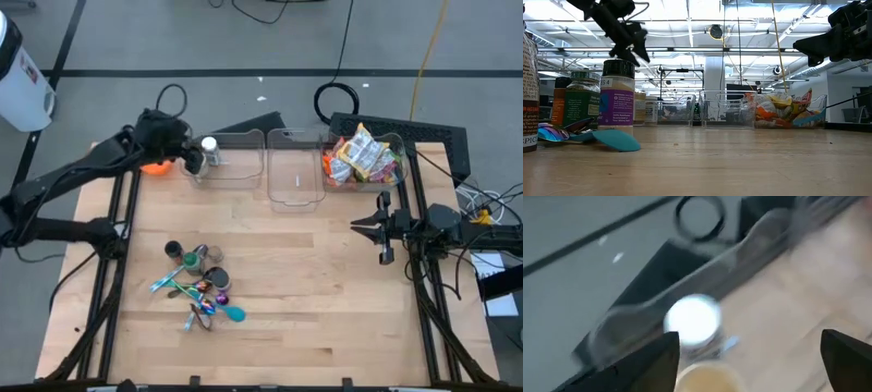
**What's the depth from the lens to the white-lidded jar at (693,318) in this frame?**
22.9cm.

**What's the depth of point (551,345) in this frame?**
126.7cm.

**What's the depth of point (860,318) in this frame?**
33.5cm.

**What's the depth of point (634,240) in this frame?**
156.9cm.

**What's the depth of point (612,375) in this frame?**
7.1cm.

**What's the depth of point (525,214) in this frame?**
175.0cm.

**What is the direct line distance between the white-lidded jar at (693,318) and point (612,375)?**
15.9cm.

